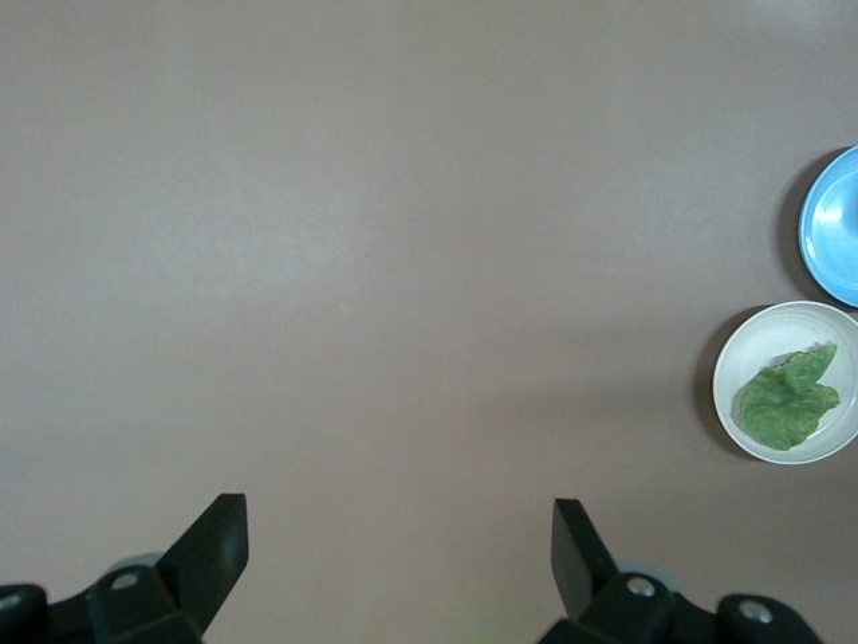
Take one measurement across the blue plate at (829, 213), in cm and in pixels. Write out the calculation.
Physical size ≈ 14.7 cm
Edge pixels: (828, 165), (828, 293)
Apparent size = 293 - 165 = 128 px
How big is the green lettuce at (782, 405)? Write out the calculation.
Physical size ≈ 13.8 cm
Edge pixels: (752, 436), (834, 354)
Apparent size = √((834 - 752)² + (436 - 354)²) = 116 px
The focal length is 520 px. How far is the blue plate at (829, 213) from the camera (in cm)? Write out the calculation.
Depth = focal length · physical size / apparent size = 520 · 14.7 / 128 = 59.7 cm
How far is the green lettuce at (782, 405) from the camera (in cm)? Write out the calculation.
Depth = focal length · physical size / apparent size = 520 · 13.8 / 116 = 61.9 cm
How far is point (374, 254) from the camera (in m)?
0.628
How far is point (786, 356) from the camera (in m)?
0.634
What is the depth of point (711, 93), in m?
0.609
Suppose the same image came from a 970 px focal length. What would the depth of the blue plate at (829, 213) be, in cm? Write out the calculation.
Depth = focal length · physical size / apparent size = 970 · 14.7 / 128 = 111.4 cm
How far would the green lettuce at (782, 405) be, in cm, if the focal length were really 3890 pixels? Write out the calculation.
Depth = focal length · physical size / apparent size = 3890 · 13.8 / 116 = 462.8 cm
